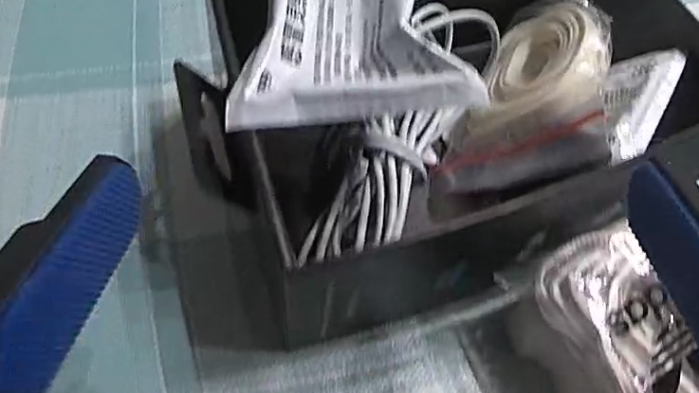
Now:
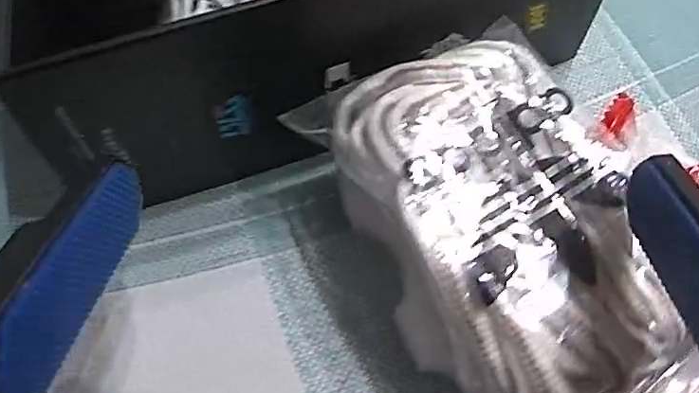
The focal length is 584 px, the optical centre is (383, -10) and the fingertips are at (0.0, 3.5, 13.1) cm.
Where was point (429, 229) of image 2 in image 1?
[621, 365]
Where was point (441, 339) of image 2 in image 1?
out of view
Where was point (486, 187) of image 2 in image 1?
[655, 331]
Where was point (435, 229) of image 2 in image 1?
[626, 364]
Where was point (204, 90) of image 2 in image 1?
[437, 259]
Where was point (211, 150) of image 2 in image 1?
[418, 298]
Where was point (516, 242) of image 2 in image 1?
[678, 370]
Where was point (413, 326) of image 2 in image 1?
out of view
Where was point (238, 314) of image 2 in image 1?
out of view
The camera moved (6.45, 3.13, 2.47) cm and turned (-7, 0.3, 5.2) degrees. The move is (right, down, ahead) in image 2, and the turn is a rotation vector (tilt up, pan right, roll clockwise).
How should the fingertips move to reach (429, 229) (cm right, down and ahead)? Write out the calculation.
Match in image 1: (621, 365)
Lens distortion: too large to triangulate
Depth by eye ≈ 11.6 cm
Right of the camera ≈ 1.0 cm
Down from the camera ≈ 5.1 cm
Offset = (right, down, depth) - fingertips = (1.0, 5.1, 11.6) - (0.0, 3.5, 13.1) = (1.0, 1.6, -1.5) cm
If I closed now, would that point be between the fingertips? maybe
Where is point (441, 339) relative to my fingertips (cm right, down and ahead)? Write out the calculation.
Match in image 1: out of view, so can't triangulate
Depth by eye ≈ 12.0 cm
Right of the camera ≈ 1.4 cm
Down from the camera ≈ 8.3 cm
Offset = (right, down, depth) - fingertips = (1.4, 8.3, 12.0) - (0.0, 3.5, 13.1) = (1.4, 4.8, -1.1) cm
If I closed now, would that point be between the fingertips? no
